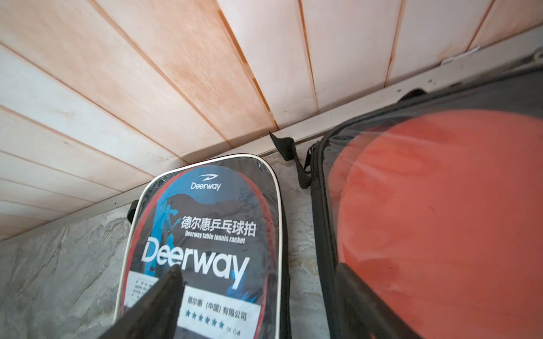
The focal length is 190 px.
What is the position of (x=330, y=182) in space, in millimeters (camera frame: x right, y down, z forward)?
(50, 10, 137)

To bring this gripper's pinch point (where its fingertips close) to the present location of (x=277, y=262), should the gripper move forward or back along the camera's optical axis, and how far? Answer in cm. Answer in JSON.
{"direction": "forward", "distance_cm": 3.9}

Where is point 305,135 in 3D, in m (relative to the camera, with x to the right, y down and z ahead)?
(0.046, -0.031, 0.194)

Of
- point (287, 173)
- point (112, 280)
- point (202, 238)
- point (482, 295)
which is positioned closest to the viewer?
point (482, 295)

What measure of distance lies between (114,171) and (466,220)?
35.2cm

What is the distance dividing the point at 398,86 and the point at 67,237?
1.645ft

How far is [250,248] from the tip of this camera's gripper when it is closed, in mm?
51

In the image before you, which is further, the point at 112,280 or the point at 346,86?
the point at 112,280

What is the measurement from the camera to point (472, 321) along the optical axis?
0.091m

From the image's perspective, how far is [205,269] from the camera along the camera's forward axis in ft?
0.493

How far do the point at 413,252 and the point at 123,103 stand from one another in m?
0.240

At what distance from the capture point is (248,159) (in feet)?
0.574

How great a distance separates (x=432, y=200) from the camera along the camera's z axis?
0.110 meters

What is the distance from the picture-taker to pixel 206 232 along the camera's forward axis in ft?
0.531

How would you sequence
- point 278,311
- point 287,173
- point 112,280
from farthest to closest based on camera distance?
point 112,280 → point 287,173 → point 278,311

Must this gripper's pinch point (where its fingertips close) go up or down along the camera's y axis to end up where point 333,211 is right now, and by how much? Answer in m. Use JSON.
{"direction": "up", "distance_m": 0.023}

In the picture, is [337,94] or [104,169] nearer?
[337,94]

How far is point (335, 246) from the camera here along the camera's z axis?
121 mm

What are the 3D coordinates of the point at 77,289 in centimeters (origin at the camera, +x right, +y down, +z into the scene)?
(-25.0, 15.6, 25.8)

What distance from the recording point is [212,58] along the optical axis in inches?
5.67

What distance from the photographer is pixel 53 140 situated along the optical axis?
20.5cm

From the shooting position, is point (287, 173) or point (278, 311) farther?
point (287, 173)

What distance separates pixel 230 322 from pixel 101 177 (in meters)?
0.266

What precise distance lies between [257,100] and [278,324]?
16.0 centimetres

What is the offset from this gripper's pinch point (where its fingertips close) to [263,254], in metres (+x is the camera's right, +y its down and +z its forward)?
(-0.004, 0.009, 0.044)

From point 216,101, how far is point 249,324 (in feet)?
0.547

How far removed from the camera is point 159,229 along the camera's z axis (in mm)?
181
